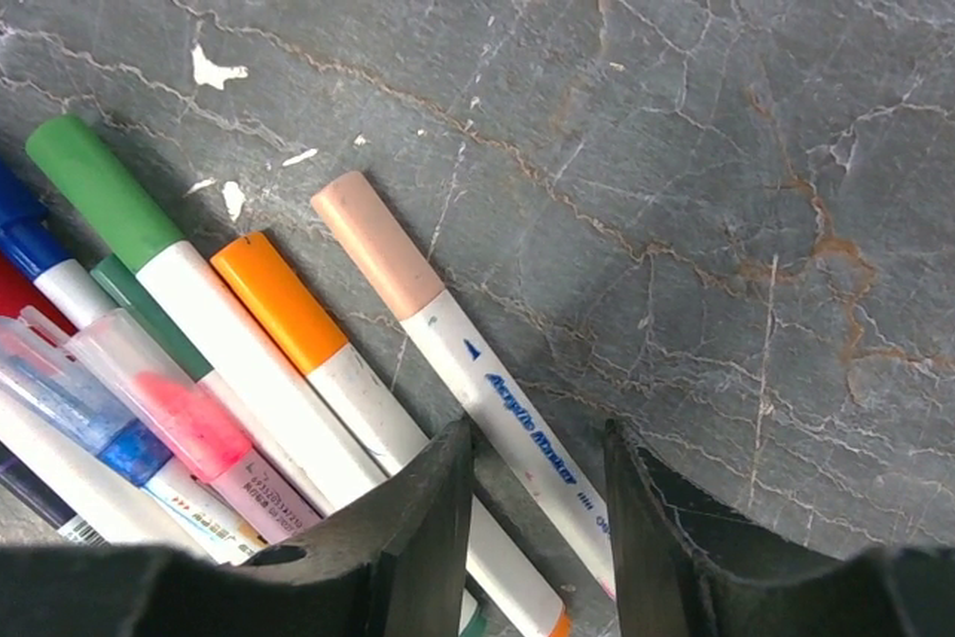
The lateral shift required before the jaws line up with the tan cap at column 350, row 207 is 3.8 centimeters to the left.
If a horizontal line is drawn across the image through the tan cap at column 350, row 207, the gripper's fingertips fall below it.
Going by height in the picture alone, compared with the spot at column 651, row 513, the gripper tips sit higher.
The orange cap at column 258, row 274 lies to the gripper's left.
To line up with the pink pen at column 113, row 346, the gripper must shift left.
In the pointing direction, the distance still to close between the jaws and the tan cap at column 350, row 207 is 2.4 centimeters.
